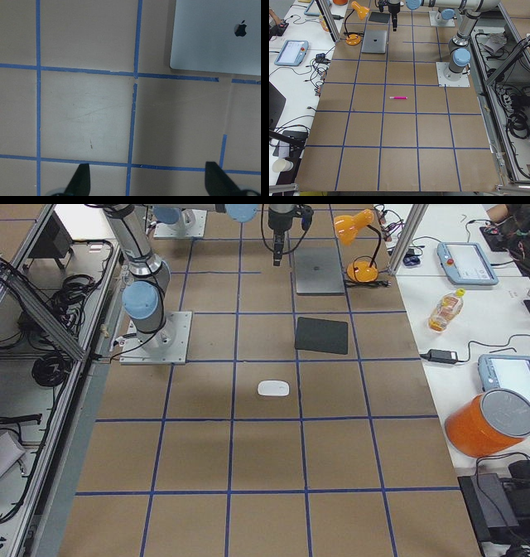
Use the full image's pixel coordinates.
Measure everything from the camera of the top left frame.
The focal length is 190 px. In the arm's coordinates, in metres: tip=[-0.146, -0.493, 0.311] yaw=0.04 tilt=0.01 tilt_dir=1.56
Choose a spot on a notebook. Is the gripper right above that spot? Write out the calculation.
Notebook: at (215, 37)
Spot straight below the gripper: (137, 107)
Gap right in the picture ≈ 0.188 m
Gap up in the picture ≈ 0.170 m
Picture right, in the arm's axes = (cos(yaw), sin(yaw)) = (cos(0.04), sin(0.04)) = (0.999, 0.040)
Picture up, in the arm's axes = (-sin(yaw), cos(yaw)) = (-0.040, 0.999)
Move = gap right · picture right + gap up · picture up = 0.188 · (0.999, 0.040) + 0.170 · (-0.040, 0.999) = (0.181, 0.177) m
New position = tip + move = (-0.146, -0.493) + (0.181, 0.177) = (0.035, -0.316) m
Length of the move = √(0.181² + 0.177²) = 0.253 m
Lined up (within 0.02 m)? 0.253 ≥ 0.02, so no
